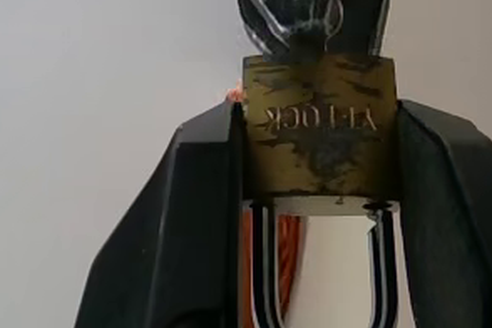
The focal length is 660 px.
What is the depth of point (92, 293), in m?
0.064
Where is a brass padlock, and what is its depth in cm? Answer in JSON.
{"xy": [317, 126], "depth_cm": 9.0}
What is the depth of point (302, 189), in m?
0.086
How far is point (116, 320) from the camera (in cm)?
6.1
